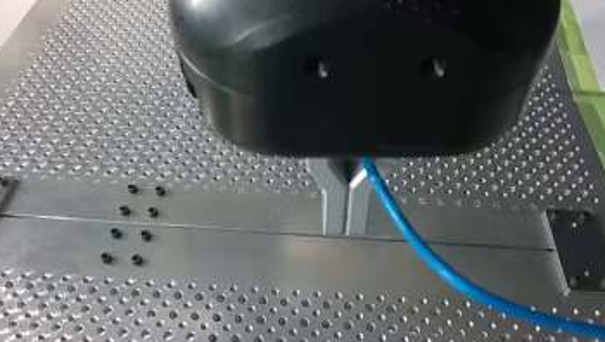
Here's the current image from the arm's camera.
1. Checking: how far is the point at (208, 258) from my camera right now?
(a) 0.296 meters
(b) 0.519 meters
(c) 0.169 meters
b
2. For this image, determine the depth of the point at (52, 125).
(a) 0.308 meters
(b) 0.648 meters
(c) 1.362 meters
b
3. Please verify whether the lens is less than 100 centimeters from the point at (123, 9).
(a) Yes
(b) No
a
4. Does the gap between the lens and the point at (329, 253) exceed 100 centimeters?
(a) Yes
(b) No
b
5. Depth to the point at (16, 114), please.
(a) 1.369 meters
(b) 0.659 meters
b
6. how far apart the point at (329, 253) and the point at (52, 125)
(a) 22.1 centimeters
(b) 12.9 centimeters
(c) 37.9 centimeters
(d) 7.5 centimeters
c
